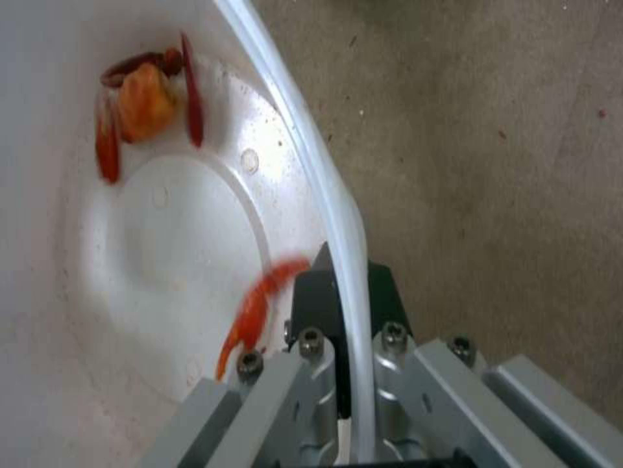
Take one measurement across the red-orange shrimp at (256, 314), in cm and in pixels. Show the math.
Physical size ≈ 1.7 cm
Edges: (241, 305), (266, 321)
Size in pixels = √((266 − 241)² + (321 − 305)²) = 30 px
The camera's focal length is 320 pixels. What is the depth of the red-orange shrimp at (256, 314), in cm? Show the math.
Distance from the camera = focal length × physical size / size in pixels = 320 × 1.7 / 30 = 18.1 cm
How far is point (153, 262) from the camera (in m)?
0.203
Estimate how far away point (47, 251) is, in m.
0.196
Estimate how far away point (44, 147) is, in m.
0.181
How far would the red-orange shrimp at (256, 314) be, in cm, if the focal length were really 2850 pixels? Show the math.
Distance from the camera = focal length × physical size / size in pixels = 2850 × 1.7 / 30 = 161.5 cm
